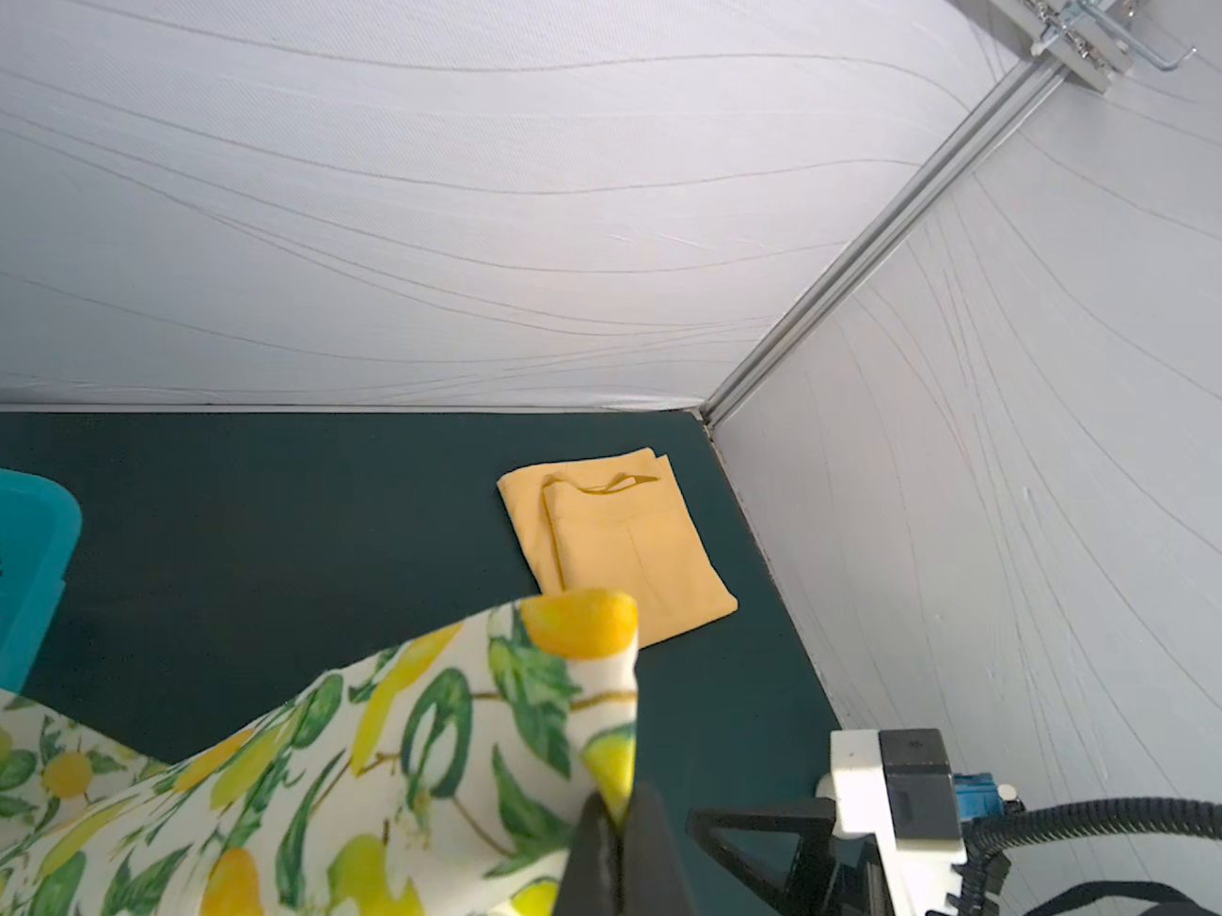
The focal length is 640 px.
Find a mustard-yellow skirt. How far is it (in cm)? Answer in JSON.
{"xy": [621, 536], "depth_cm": 70.9}
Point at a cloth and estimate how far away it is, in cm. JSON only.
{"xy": [308, 812], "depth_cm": 12.0}
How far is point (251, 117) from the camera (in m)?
0.415
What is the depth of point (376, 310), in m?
0.569
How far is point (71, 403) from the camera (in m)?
0.549
